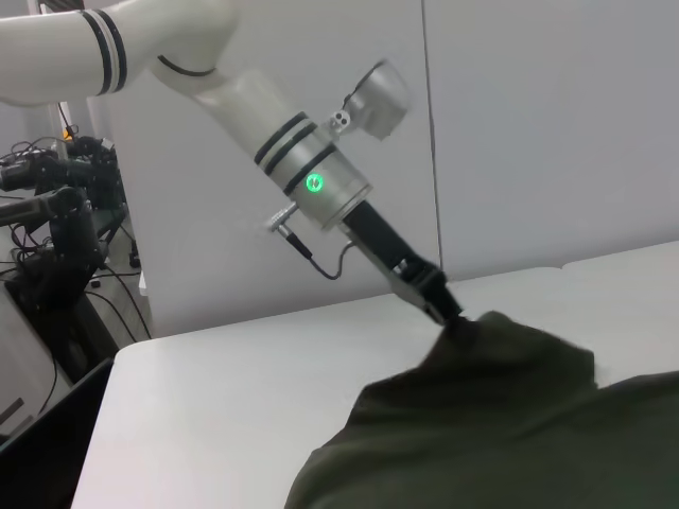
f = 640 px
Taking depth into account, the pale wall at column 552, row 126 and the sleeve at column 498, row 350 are 15.5 in apart.
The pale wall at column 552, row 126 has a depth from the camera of 34.2 in.
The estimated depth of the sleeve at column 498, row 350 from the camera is 24.0 in.
